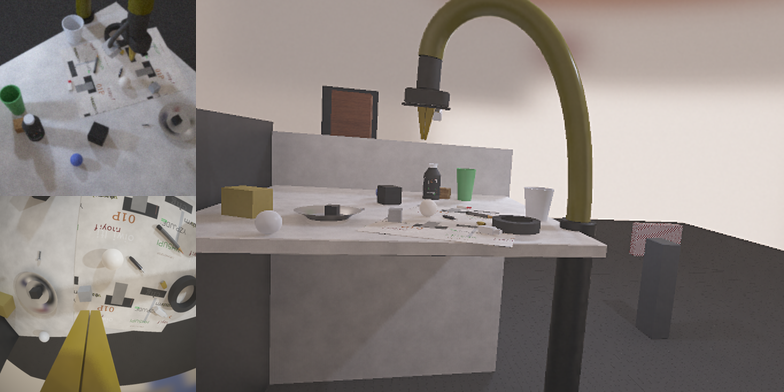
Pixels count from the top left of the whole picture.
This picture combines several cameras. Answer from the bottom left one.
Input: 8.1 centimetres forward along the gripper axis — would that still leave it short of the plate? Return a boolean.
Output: true
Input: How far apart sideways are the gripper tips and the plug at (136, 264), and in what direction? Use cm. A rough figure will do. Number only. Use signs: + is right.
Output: 8
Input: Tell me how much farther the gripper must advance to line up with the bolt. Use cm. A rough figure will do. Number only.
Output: 19
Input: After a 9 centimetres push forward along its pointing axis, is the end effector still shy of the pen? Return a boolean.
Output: true
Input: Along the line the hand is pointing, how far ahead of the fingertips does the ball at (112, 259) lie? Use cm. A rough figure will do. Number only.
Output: 15
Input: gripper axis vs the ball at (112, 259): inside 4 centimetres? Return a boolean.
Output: true
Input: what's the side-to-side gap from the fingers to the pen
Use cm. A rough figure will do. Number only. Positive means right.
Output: 15
